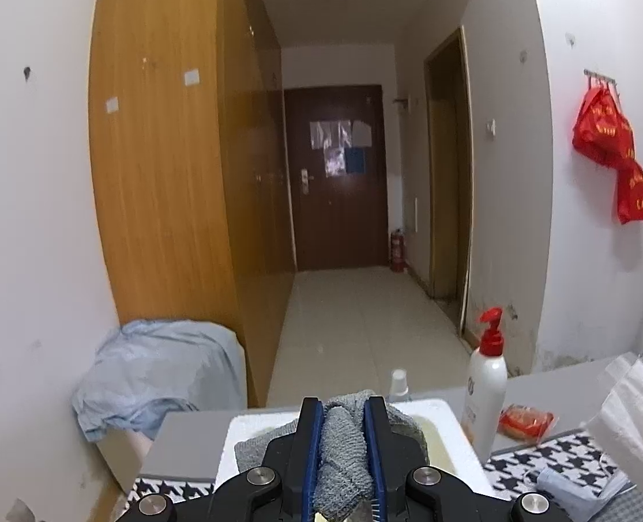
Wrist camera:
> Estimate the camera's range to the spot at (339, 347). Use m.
2.263 metres.
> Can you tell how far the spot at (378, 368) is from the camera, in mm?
1980 millimetres.
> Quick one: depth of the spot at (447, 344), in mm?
2158 millimetres.
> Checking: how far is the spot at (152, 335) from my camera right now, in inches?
52.0 inches.
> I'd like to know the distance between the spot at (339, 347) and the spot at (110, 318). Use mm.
1434 millimetres.
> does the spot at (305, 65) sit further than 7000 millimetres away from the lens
Nope.
